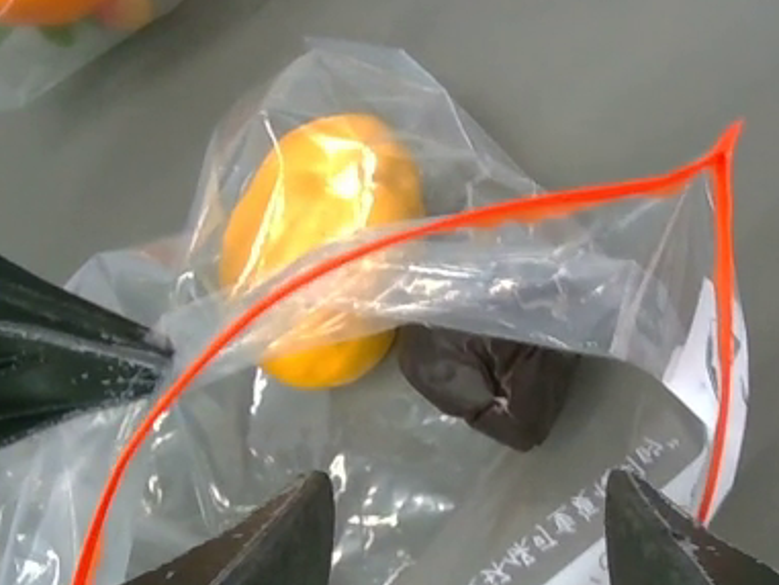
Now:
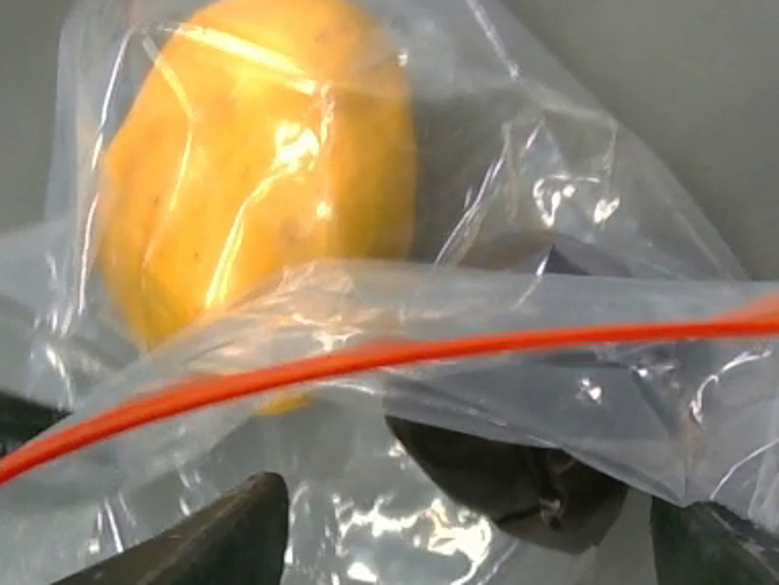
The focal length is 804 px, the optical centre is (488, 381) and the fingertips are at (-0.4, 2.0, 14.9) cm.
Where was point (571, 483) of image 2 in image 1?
[515, 387]
